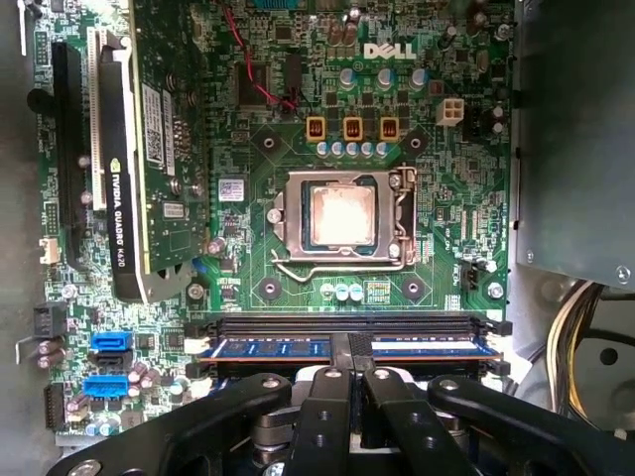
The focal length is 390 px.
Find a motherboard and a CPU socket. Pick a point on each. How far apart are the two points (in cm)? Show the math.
Motherboard: pixel (259, 159), depth ≈ 20.2 cm
CPU socket: pixel (338, 217), depth ≈ 19.9 cm
Gap in the image plane ≈ 5.1 cm
Depth gap = 20.2 − 19.9 = 0.3 cm
Distance = √(gap in the image plane² + depth gap²) = √(5.1² + 0.3²) = 5.1 cm
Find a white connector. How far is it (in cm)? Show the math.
Location: (450, 111)
Opposite edges: (450, 98), (450, 126)
Apparent size = 126 − 98 = 28 px
Physical size ≈ 1.3 cm
Depth = focal length × physical size / apparent size = 390 × 1.3 / 28 = 18.1 cm
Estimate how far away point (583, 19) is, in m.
0.159
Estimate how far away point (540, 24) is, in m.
0.190
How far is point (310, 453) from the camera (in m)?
0.076
